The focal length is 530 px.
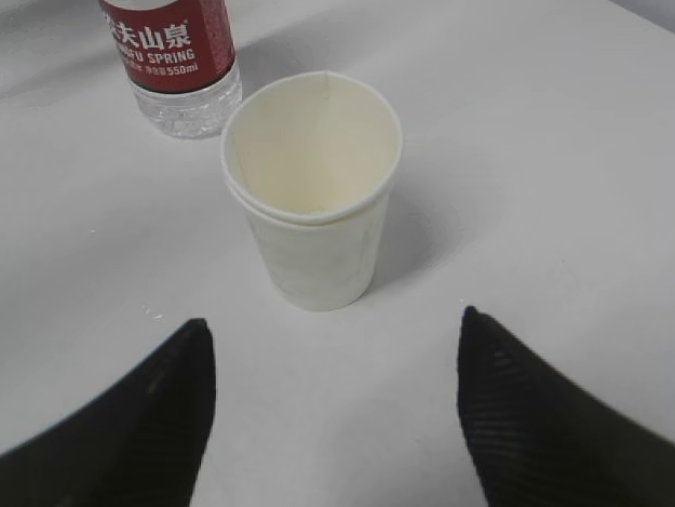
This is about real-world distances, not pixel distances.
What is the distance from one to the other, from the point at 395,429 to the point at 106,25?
0.361 m

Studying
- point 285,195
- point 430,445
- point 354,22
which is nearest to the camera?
point 430,445

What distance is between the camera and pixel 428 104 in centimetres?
34.3

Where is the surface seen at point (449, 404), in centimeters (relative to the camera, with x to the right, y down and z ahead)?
(4.9, 6.5, 23.2)

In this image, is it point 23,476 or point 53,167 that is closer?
point 23,476

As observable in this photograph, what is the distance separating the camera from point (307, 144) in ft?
0.791

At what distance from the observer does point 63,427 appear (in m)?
0.079

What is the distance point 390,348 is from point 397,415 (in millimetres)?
31

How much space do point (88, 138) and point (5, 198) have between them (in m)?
0.058

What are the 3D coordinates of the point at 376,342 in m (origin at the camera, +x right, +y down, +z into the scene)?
(0.018, 0.041, 0.249)

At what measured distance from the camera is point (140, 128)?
334mm

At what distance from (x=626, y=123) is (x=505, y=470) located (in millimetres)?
304

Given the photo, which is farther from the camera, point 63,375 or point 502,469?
point 63,375

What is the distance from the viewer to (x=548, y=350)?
245 mm

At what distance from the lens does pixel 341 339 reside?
25.0cm

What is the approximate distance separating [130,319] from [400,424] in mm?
136

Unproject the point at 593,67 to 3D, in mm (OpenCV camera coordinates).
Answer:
(176, -128, 361)

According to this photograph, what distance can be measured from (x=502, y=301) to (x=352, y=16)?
25.7 cm

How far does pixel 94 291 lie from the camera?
0.874 ft

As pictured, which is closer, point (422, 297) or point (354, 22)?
point (422, 297)

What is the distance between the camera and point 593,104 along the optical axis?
34.0 centimetres

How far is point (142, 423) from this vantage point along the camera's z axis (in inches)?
3.19

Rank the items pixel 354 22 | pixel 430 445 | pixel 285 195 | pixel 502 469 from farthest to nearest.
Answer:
1. pixel 354 22
2. pixel 285 195
3. pixel 430 445
4. pixel 502 469
